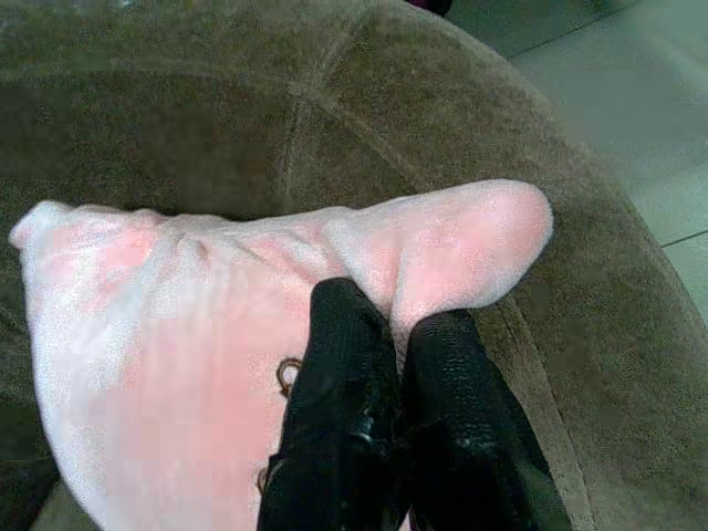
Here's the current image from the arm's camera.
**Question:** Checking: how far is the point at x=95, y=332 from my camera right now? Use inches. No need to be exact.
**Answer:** 7 inches

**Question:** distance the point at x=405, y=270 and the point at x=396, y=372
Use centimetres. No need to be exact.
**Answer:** 2 centimetres

